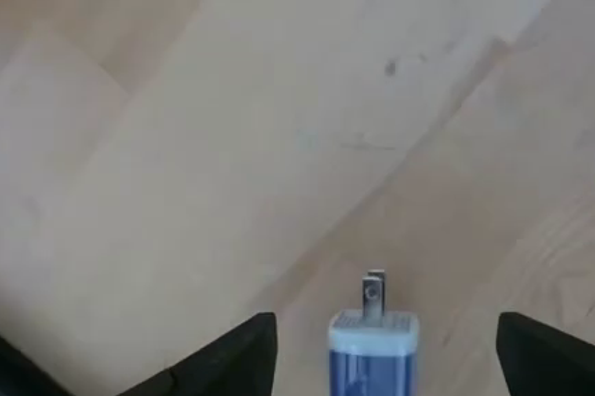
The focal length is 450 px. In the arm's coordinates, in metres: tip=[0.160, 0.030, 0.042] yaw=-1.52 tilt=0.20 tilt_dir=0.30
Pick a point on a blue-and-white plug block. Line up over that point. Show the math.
Blue-and-white plug block: pixel (373, 376)
Spot straight below the gripper: (380, 287)
Gap right in the image ≈ -0.002 m
Gap up in the image ≈ -0.023 m
Image right, in the arm's axes = (cos(yaw), sin(yaw)) = (cos(-1.52), sin(-1.52)) = (0.051, -0.999)
Image up, in the arm's axes = (-sin(yaw), cos(yaw)) = (0.999, 0.051)
Move = gap right * image right + gap up * image up = -0.002 * (0.051, -0.999) + (-0.023) * (0.999, 0.051) = (-0.023, 0.001) m
Target = tip + move = (0.160, 0.030) + (-0.023, 0.001) = (0.137, 0.031) m
Length of the move = sqrt((-0.023)^2 + 0.001^2) = 0.023 m
Lined up to begin with (within 0.02 m)? 0.023 >= 0.02, so no
